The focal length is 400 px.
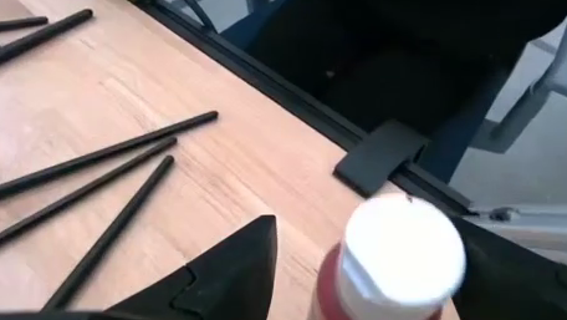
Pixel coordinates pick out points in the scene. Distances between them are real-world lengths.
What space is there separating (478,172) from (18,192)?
3.801ft

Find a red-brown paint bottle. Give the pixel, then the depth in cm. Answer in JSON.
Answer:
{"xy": [386, 294], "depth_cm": 8.1}

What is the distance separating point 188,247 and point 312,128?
101 mm

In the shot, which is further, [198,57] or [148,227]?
[198,57]

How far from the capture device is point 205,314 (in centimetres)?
6.2

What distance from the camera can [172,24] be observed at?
0.302m

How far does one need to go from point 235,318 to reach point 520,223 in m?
0.163

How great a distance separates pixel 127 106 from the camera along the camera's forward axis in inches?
9.74

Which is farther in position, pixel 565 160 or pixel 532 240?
pixel 565 160

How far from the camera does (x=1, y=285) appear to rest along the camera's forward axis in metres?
0.177

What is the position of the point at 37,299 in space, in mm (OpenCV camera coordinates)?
(-100, 57, 174)

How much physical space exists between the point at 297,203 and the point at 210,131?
0.227ft

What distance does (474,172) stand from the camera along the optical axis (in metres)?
1.130

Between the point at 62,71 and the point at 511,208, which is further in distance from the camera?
the point at 62,71

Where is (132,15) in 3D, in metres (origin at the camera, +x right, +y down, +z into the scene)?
(-0.109, -0.105, 0.307)

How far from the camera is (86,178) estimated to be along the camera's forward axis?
214mm

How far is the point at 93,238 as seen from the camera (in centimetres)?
19.3

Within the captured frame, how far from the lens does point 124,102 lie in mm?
249
